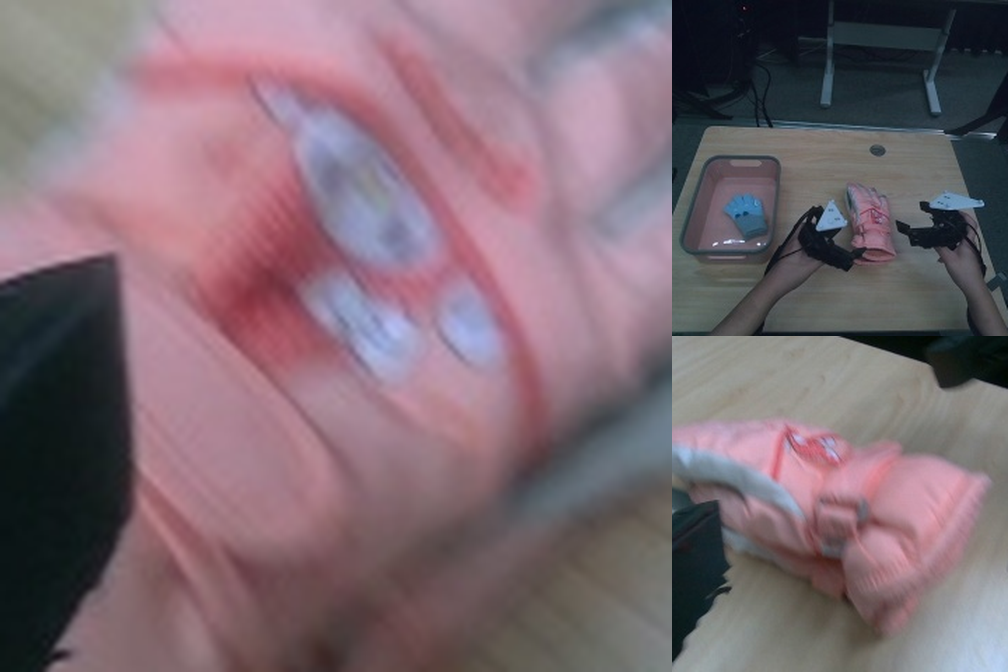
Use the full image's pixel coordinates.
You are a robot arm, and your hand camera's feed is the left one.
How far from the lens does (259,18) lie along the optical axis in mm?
180

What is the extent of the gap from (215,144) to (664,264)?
0.247 ft

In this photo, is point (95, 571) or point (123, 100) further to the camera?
point (123, 100)

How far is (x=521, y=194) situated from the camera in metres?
0.181

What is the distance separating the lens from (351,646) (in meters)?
0.183

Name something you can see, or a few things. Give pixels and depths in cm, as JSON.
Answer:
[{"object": "glove", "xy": [395, 276], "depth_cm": 17.3}]

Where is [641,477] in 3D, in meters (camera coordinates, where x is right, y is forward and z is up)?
(0.056, 0.212, -0.026)

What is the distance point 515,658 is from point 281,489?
0.253ft

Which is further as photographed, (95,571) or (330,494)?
(330,494)

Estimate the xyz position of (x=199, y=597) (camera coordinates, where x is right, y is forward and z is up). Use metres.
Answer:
(-0.016, 0.148, -0.031)

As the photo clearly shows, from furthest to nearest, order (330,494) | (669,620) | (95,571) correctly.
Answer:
(669,620)
(330,494)
(95,571)

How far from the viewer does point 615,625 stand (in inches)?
8.34

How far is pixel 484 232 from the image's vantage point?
0.580 ft

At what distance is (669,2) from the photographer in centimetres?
21.2

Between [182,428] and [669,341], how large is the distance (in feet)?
0.284

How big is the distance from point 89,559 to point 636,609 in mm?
147

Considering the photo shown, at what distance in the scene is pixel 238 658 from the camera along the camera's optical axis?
0.498 feet

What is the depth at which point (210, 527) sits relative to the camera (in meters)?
0.150
